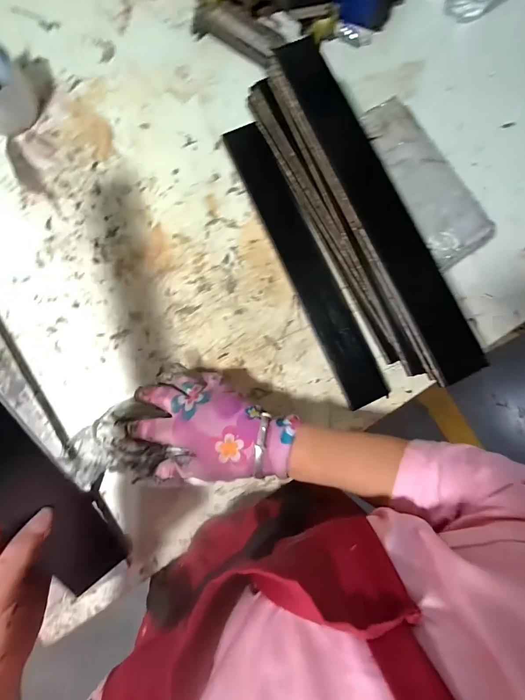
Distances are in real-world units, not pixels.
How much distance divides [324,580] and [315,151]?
402 millimetres

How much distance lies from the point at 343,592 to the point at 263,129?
50.0 centimetres

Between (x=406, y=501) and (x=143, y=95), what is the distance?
1.909ft

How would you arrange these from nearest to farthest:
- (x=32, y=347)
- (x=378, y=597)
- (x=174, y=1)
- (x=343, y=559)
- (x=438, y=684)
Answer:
(x=438, y=684)
(x=378, y=597)
(x=343, y=559)
(x=32, y=347)
(x=174, y=1)

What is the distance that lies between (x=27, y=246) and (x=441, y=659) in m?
0.550

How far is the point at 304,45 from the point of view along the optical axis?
381mm

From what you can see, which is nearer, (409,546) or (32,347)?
(409,546)

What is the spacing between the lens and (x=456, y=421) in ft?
4.234

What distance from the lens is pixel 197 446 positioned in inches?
12.71

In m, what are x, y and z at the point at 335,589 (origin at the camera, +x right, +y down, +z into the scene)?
(0.043, 0.141, 0.204)

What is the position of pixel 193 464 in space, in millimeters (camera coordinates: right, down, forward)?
(-66, 110, 332)

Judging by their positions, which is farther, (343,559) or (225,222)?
(225,222)

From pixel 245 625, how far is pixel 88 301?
1.270 ft

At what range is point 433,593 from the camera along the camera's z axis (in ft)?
0.645

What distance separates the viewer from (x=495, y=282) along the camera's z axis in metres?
0.474

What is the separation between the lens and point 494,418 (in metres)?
1.428

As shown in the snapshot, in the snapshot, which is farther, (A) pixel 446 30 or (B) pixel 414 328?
(A) pixel 446 30

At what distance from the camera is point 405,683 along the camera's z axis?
15.5 cm

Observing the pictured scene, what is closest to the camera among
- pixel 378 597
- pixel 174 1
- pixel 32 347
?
pixel 378 597

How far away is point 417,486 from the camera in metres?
0.291

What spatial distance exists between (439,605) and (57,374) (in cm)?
44.1

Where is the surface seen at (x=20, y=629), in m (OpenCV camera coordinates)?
(-0.174, 0.202, 0.249)

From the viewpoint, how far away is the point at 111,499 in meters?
0.416
